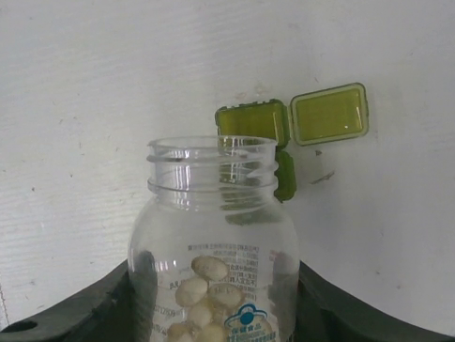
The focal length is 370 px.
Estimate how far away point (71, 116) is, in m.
0.24
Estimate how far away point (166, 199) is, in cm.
9.6
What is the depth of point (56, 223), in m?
0.25
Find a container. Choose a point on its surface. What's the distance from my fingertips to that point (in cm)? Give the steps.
Where the fingertips would meet: at (215, 258), depth ~ 14.9 cm
Container: at (214, 249), depth ~ 9.2 cm
Forward = object depth - fingertip depth = 9.2 - 14.9 = -5.7 cm
Right of the fingertips ~ 0.0 cm
Down from the fingertips ~ -0.9 cm
Total distance = sqrt(forward**2 + right**2 + down**2) = sqrt((-5.7)**2 + 0.0**2 + (-0.9)**2) = 5.8 cm
